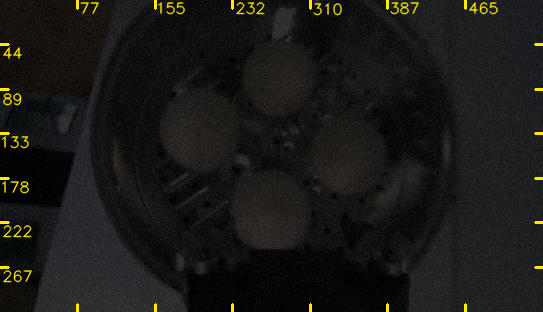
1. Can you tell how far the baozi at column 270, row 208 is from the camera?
about 23.1 centimetres
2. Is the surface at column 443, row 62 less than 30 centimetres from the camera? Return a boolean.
false
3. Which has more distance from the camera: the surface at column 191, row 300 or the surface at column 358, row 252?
the surface at column 358, row 252
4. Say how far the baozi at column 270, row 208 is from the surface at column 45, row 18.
about 151.6 centimetres
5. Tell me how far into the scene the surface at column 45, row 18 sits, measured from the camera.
about 118.9 centimetres
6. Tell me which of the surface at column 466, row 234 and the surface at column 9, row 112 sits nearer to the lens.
the surface at column 466, row 234
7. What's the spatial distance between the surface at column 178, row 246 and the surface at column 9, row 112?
about 108.8 centimetres
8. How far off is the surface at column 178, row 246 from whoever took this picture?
about 16.7 centimetres
